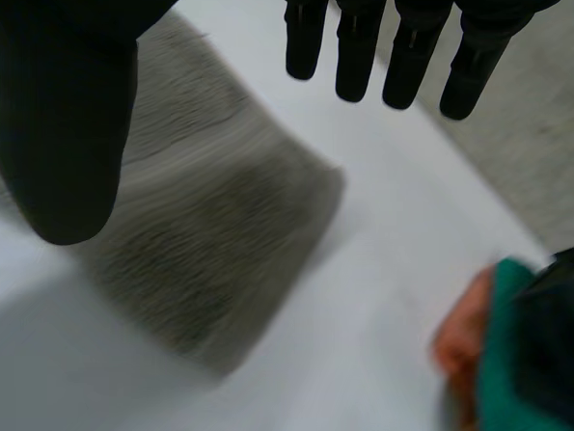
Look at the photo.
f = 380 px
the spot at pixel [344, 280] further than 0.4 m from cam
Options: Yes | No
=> No
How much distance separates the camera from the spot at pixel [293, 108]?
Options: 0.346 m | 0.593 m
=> 0.346 m
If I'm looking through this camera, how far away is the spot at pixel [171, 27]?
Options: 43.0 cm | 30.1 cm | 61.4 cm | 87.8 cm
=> 30.1 cm
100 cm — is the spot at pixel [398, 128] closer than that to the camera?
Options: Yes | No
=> Yes
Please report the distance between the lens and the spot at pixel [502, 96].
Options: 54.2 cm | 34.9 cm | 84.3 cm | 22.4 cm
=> 54.2 cm
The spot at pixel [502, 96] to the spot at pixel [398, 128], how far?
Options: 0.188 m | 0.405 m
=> 0.188 m
